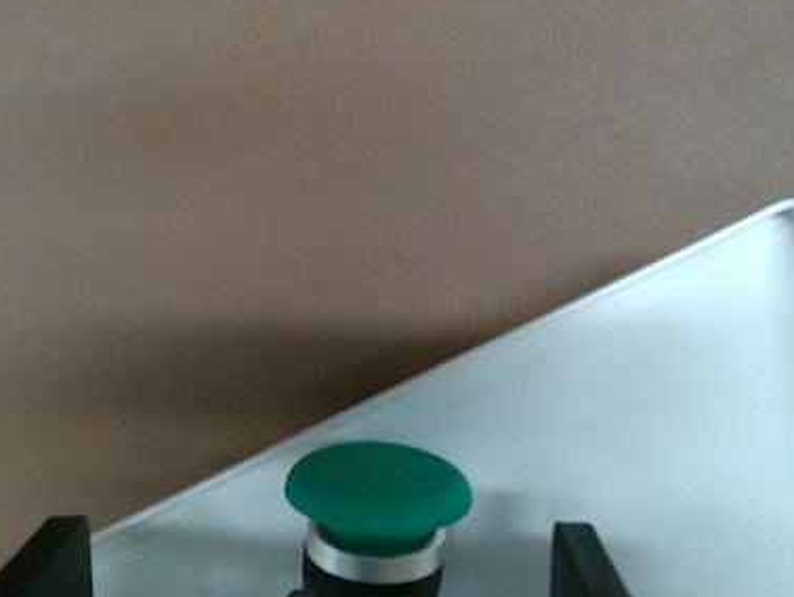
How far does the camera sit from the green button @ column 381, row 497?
I'd estimate 16.7 cm.
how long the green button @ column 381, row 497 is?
3.8 cm end to end.
